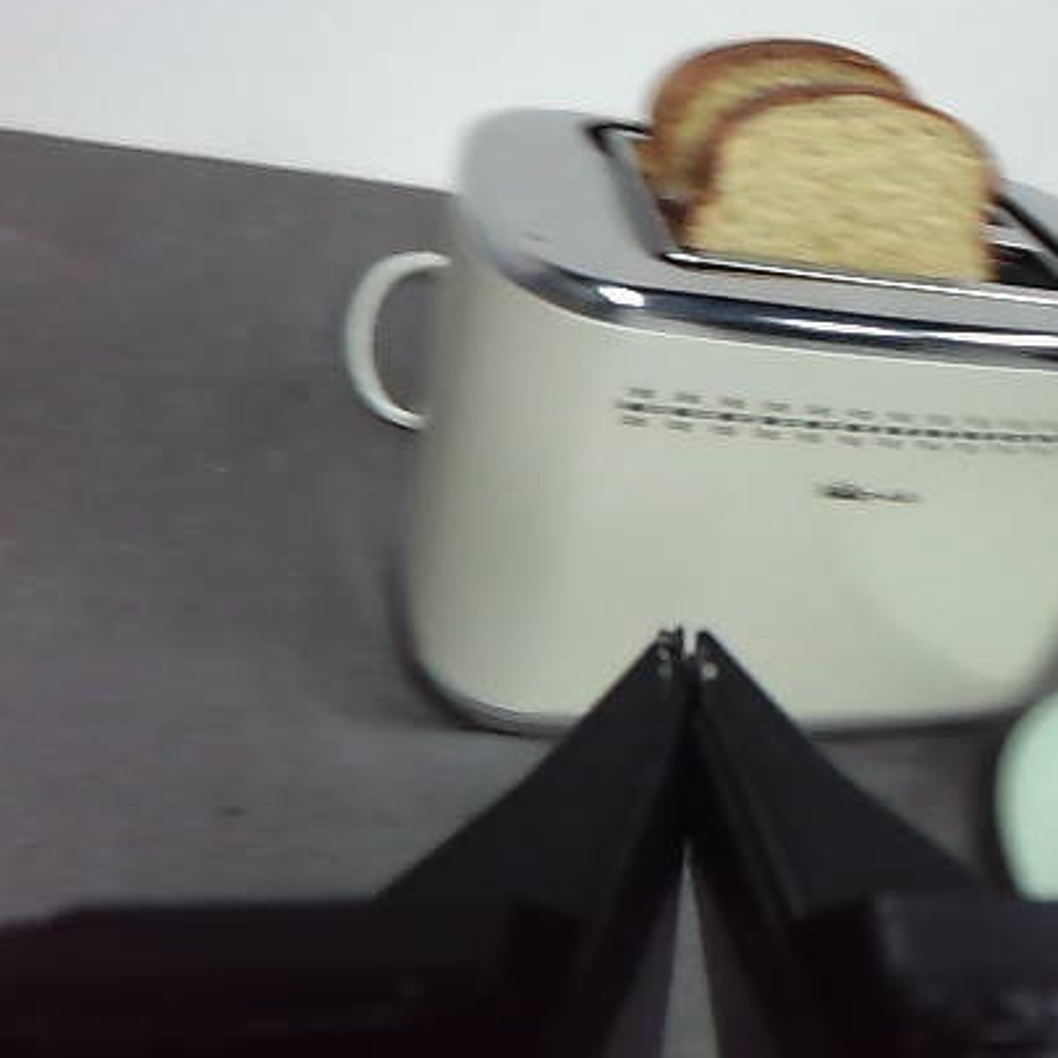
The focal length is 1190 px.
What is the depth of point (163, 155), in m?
0.736
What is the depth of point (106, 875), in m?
0.338
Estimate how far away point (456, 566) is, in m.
0.379
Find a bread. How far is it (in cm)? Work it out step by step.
Position in the image: (860, 179)
Opposite edges: (709, 159), (990, 194)
Apparent span = √((990 − 709)² + (194 − 159)²) = 283 px
Actual span ≈ 9.3 cm
Depth = focal length × actual span ÷ apparent span = 1190 × 9.3 ÷ 283 = 39.1 cm
